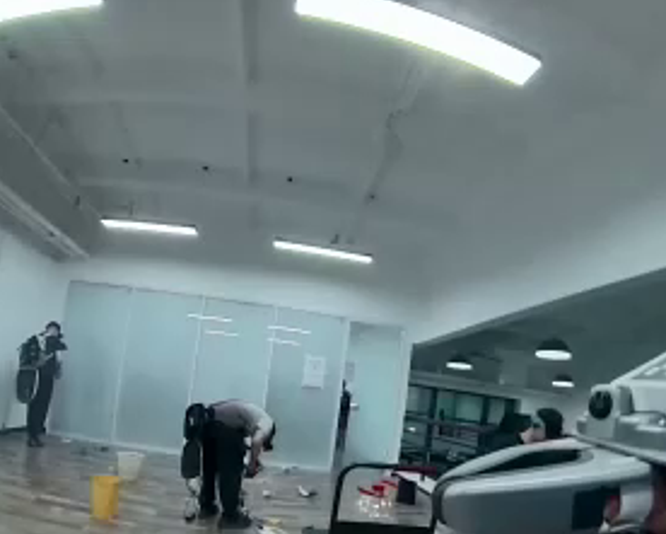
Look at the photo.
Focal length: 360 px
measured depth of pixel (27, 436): 142.6 inches.
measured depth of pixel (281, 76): 133.0 inches.
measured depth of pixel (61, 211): 183.0 inches.
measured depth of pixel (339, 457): 199.0 inches.
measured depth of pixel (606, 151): 100.4 inches.
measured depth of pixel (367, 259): 181.7 inches.
